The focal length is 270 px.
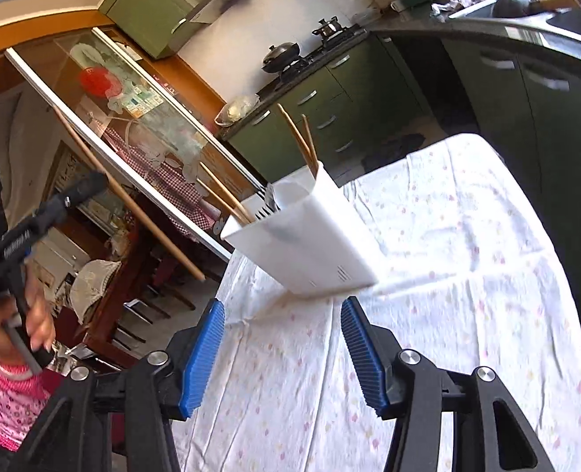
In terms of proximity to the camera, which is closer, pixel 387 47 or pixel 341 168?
pixel 387 47

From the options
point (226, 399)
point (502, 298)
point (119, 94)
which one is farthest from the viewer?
point (119, 94)

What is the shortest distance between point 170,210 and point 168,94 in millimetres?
961

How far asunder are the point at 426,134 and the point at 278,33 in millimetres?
1382

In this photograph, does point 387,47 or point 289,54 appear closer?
point 387,47

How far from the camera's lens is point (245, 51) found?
1.864 meters

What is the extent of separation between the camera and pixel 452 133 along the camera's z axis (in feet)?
4.240

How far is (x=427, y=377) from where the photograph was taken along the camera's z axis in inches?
2.69

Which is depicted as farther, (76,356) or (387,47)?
(76,356)

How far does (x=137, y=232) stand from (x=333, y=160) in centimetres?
170.0

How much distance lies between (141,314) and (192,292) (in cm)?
90.9

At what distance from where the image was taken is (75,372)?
0.062 m

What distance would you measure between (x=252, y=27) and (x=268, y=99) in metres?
0.776

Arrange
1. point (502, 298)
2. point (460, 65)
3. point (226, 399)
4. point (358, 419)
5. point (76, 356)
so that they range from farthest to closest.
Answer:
point (76, 356)
point (460, 65)
point (226, 399)
point (358, 419)
point (502, 298)

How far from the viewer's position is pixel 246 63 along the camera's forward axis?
1.934 metres

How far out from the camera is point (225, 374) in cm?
39.4

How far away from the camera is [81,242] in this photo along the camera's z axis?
355.9 cm

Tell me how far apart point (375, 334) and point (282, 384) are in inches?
10.91

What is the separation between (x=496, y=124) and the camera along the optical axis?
2.152 feet

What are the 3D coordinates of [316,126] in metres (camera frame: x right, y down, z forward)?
(0.180, -0.750, 1.777)

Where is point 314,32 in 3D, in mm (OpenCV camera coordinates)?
(185, -1416, 1520)

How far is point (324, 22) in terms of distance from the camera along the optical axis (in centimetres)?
148.3

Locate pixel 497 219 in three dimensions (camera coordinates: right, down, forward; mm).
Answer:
(246, -21, 256)
